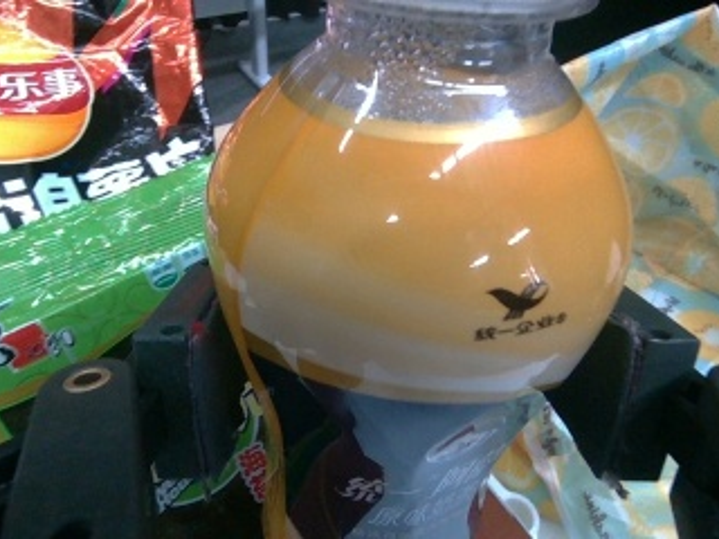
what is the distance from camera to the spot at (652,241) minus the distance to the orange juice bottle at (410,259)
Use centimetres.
The spot at (652,241) sits 28.0 centimeters further back.
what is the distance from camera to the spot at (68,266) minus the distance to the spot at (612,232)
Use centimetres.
The spot at (68,266) sits 6.8 centimeters further back.
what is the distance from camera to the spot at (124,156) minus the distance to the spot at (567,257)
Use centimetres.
The spot at (124,156) sits 10.5 centimeters further back.
